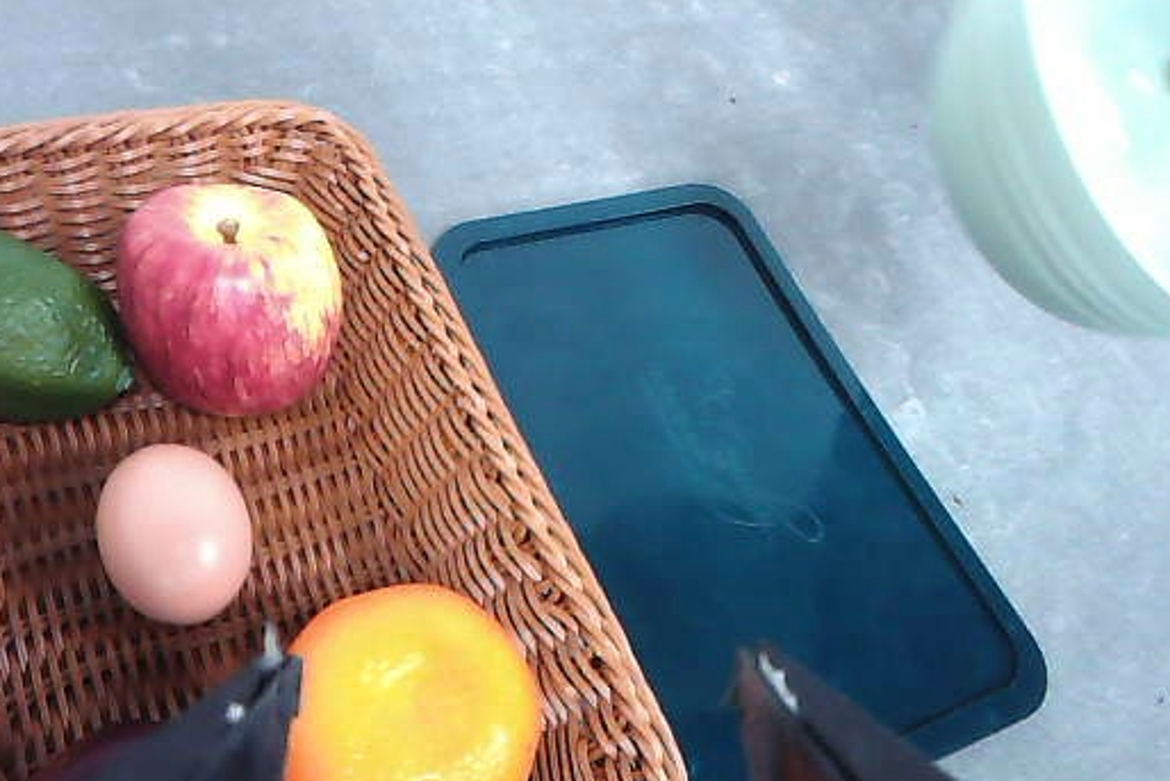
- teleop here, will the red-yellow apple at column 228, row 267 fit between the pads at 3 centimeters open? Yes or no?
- No
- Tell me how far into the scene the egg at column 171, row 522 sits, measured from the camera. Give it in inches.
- 11.9 inches from the camera.
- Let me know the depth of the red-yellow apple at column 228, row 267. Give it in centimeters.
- It's roughly 31.6 centimeters from the lens.
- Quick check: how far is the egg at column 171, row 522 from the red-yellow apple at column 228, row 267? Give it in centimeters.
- That's roughly 7.9 centimeters.
